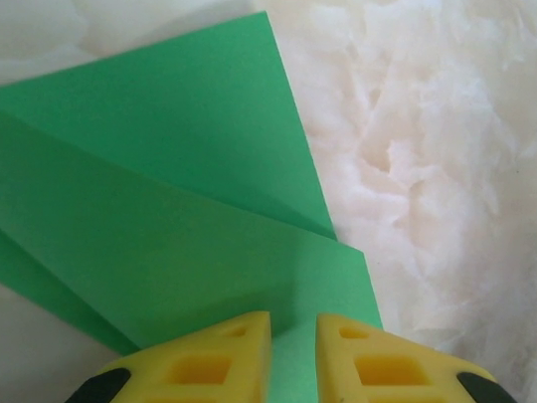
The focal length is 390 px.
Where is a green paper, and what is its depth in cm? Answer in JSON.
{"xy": [168, 261], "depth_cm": 7.7}
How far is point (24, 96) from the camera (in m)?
0.064
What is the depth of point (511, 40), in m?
0.156
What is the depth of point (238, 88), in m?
0.084
